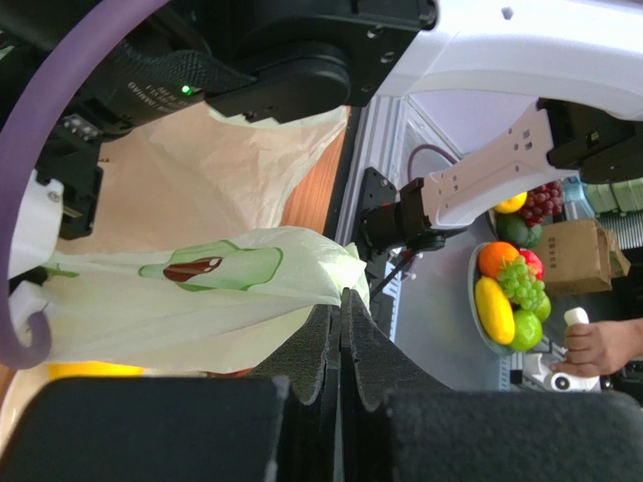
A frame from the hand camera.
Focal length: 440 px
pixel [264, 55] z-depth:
0.17 m
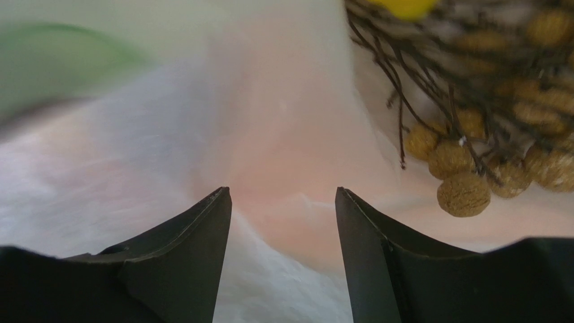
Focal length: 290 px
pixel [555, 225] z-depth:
0.19 m
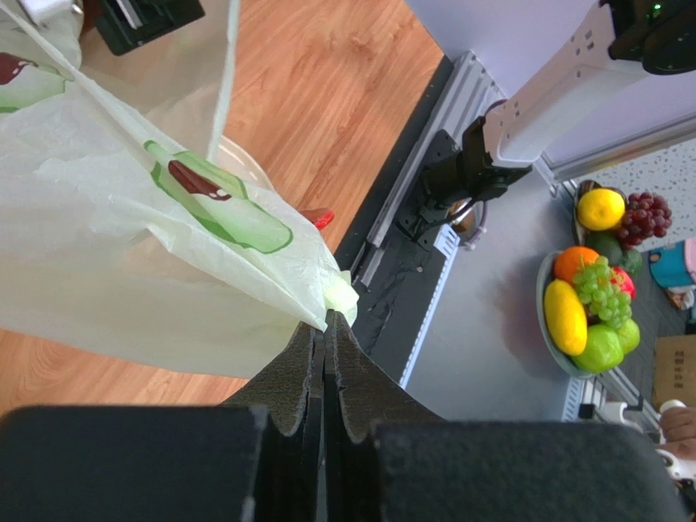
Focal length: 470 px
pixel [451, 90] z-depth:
0.77 m
